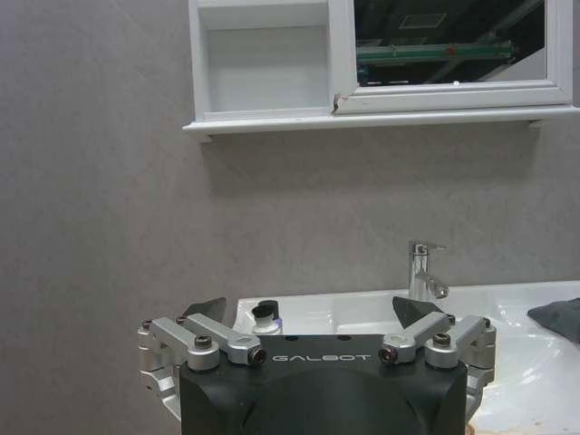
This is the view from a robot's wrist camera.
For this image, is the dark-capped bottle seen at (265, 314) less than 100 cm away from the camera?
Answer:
yep
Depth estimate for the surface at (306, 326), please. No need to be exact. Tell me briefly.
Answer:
76 cm.
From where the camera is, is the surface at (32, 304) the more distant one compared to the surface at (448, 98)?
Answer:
yep
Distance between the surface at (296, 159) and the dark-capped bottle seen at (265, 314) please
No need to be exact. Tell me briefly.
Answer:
Somewhere around 43 cm.
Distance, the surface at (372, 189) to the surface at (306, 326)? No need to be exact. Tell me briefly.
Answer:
I'd say 34 cm.
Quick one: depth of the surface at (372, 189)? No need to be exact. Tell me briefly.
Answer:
Approximately 81 cm.
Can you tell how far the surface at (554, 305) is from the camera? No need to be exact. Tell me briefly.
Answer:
Approximately 74 cm.
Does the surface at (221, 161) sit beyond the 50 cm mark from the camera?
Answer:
yep
